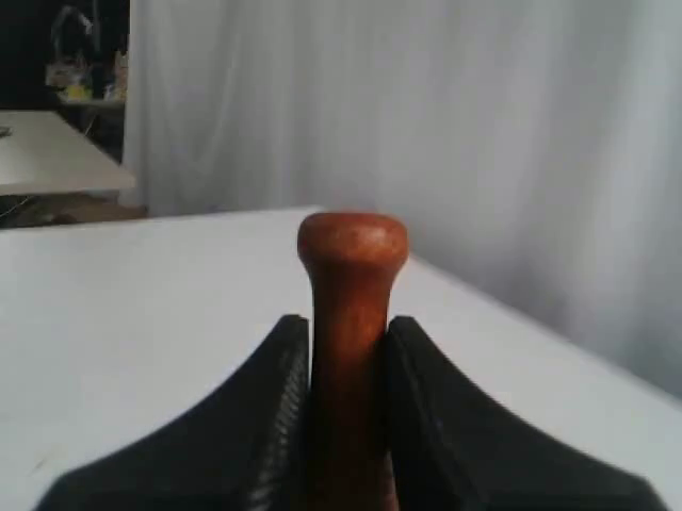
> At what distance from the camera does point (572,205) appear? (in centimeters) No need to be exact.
That's 72 cm.
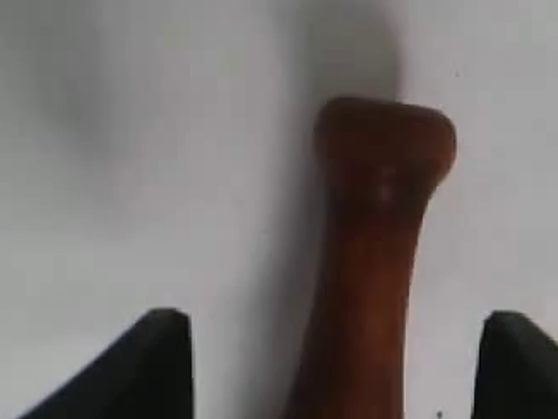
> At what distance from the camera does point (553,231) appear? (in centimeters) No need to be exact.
That's 17 cm.
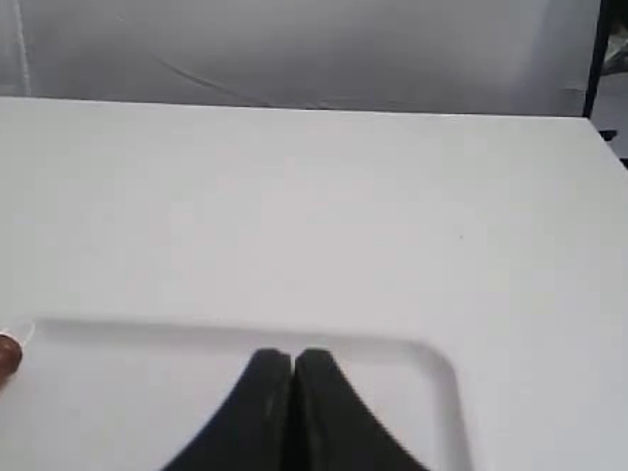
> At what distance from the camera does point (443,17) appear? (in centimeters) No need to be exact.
That's 75 cm.
